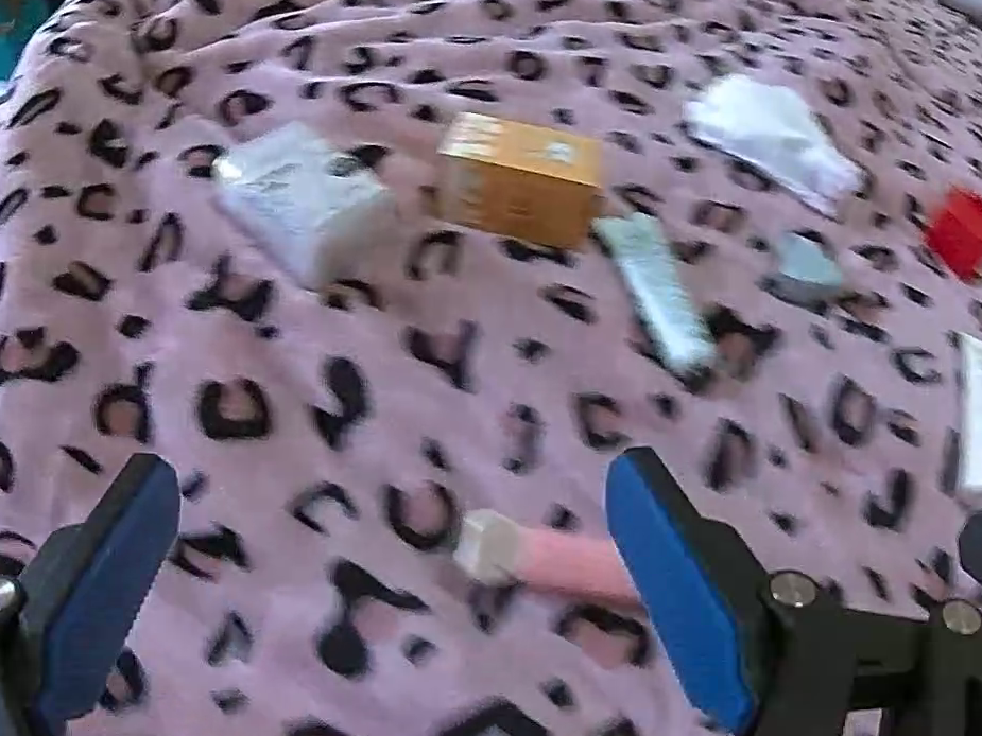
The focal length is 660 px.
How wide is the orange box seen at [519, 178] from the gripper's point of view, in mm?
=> approx. 84 millimeters
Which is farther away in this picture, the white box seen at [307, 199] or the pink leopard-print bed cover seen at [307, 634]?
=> the white box
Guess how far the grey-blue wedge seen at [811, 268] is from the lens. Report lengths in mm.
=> approx. 322 millimeters
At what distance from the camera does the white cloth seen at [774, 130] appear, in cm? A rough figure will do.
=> approx. 37 centimeters
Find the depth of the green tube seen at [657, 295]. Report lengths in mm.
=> approx. 319 millimeters
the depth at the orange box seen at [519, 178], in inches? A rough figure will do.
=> approx. 13 inches
